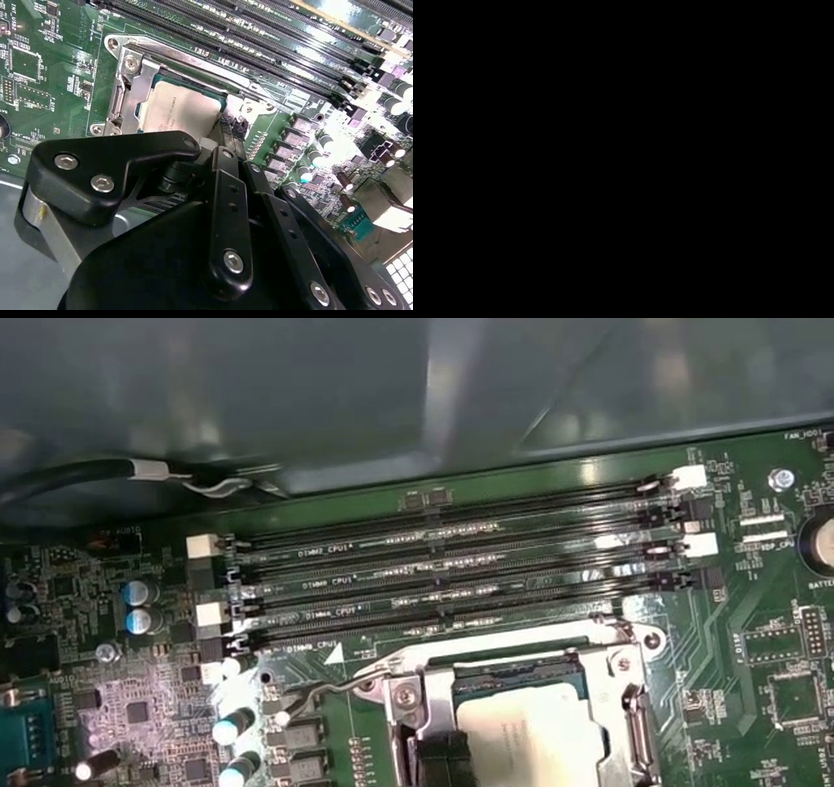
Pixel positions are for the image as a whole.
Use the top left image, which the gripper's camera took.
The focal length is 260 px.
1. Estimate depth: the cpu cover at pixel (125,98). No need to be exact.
0.15 metres
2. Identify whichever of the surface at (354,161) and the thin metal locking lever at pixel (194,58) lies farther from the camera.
the surface at (354,161)
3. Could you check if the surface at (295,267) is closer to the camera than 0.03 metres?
no
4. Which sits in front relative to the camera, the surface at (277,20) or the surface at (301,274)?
the surface at (301,274)
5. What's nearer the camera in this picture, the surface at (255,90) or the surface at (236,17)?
the surface at (236,17)
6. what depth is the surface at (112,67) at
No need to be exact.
0.14 metres
